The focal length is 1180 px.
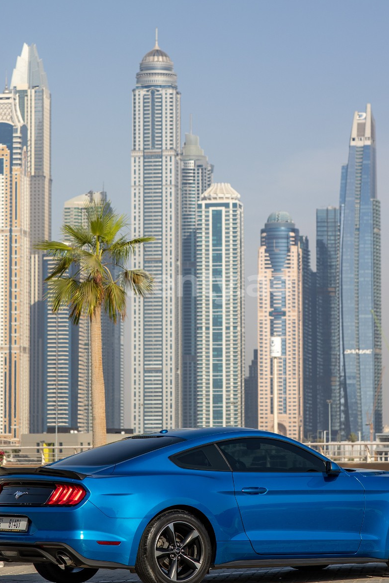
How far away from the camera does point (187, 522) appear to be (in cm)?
943

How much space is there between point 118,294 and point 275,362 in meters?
27.9

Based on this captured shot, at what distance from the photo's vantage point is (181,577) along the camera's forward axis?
950 cm

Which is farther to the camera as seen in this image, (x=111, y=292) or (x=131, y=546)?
(x=111, y=292)

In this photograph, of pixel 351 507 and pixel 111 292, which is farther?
pixel 111 292

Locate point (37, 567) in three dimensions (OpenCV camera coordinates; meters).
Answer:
(-1.39, 2.45, 10.52)

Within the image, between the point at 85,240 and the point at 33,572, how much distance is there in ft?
44.3

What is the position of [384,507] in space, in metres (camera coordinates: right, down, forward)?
(1.66, 1.89, 10.36)

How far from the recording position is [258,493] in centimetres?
979

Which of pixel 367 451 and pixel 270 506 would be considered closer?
pixel 270 506

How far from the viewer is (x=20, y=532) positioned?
31.1 ft

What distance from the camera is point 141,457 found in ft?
31.8

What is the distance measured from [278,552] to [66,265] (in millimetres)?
15338

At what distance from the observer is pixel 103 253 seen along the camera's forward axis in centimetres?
2472

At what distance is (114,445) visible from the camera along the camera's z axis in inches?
407

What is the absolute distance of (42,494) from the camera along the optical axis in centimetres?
945

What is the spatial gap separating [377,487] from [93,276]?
14.7 metres

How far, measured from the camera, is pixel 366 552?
10.2 meters

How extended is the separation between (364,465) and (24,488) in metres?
15.4

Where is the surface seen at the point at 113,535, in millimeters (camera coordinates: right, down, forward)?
(-625, 1881, 9160)

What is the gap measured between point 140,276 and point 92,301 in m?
1.14
